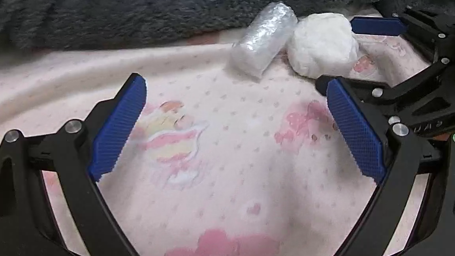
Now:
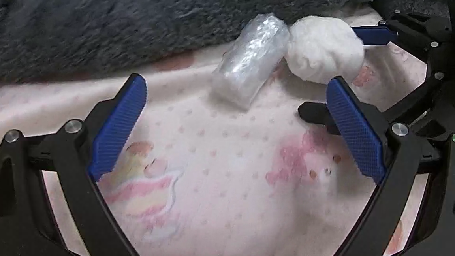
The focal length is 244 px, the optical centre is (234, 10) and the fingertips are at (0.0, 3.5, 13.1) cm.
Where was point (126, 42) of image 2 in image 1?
[167, 18]
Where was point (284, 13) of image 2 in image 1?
[296, 6]
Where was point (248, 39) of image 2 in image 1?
[260, 20]
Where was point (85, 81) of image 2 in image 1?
[127, 50]
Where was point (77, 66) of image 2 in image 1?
[123, 36]
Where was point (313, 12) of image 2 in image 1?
[320, 8]
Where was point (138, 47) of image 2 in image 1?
[176, 23]
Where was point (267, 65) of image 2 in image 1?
[276, 41]
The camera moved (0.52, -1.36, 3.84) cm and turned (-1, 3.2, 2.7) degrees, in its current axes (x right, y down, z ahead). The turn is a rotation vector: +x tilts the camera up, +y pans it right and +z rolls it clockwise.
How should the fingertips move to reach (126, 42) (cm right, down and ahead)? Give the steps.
In image 1: (167, 18)
Lens distortion: too large to triangulate
Depth ~ 13.4 cm
Right of the camera ~ -6.4 cm
Down from the camera ~ 1.9 cm
Offset = (right, down, depth) - fingertips = (-6.4, 1.9, 13.4) - (0.0, 3.5, 13.1) = (-6.4, -1.6, 0.3) cm
Between the fingers? no
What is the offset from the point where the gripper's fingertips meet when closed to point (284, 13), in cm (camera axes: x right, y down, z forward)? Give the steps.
In image 1: (296, 6)
Lens distortion: small
Corrected for the turn = (296, 6) rotated by (1, -3.2, -2.7) degrees = (281, -1)
Parallax in y = -1 - 13 = -14 px
Pixels from centre = -1 - 10 = -11 px
Depth = (focal length * move down - pixels from centre * move ahead) / parallax = (244 * (-1.36) - (-11) * 3.84) / (-14) = (-331.84 - (-42.24)) / (-14) = -289.6 / (-14) = 20.7 cm
Right of the camera = (x - centre x) * depth / focal length = (284 - 234) * 20.7 / 244 = 4.2 cm
Down from the camera = (y - centre y) * depth / focal length = (13 - 10) * 20.7 / 244 = 0.3 cm
Offset = (right, down, depth) - fingertips = (4.2, 0.3, 20.7) - (0.0, 3.5, 13.1) = (4.2, -3.2, 7.6) cm
Between the fingers? no
